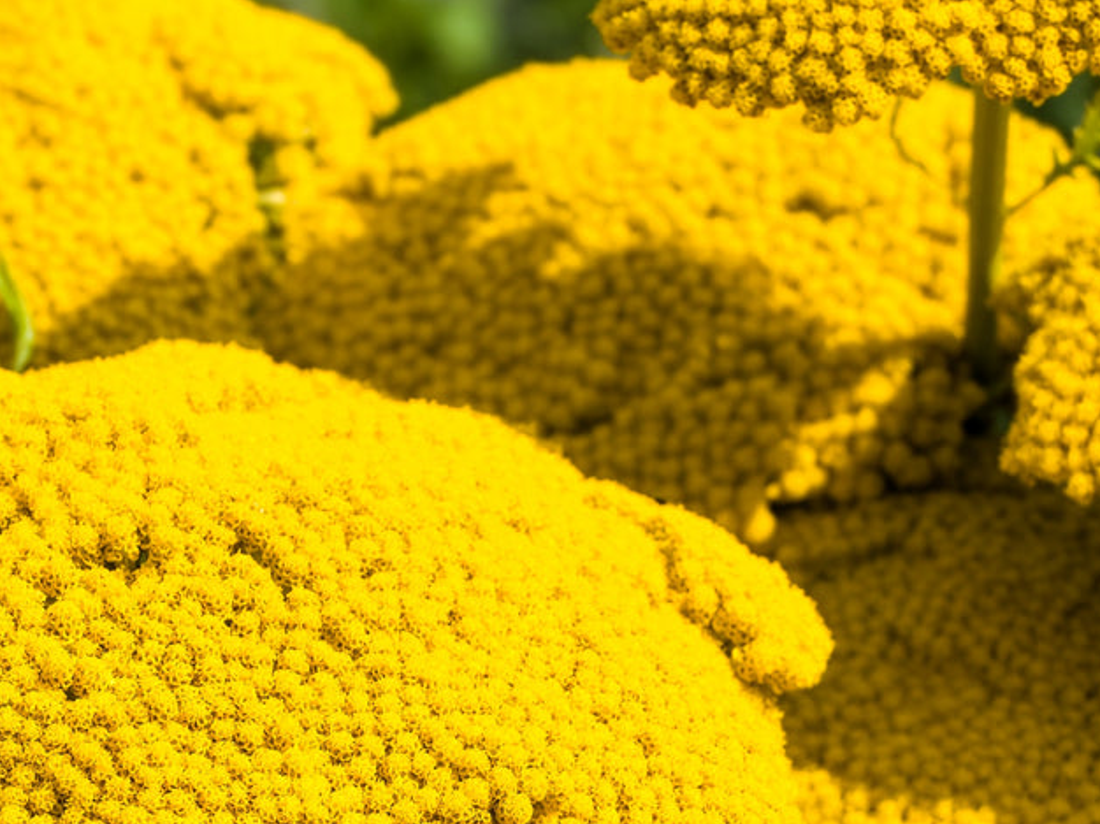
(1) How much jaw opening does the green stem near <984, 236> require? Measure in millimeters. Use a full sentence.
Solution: The green stem near <984, 236> is approximately 3 millimeters in width.
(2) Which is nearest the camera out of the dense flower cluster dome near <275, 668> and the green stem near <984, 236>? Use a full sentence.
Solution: Of the dense flower cluster dome near <275, 668> and the green stem near <984, 236>, the camera is closer to the dense flower cluster dome.
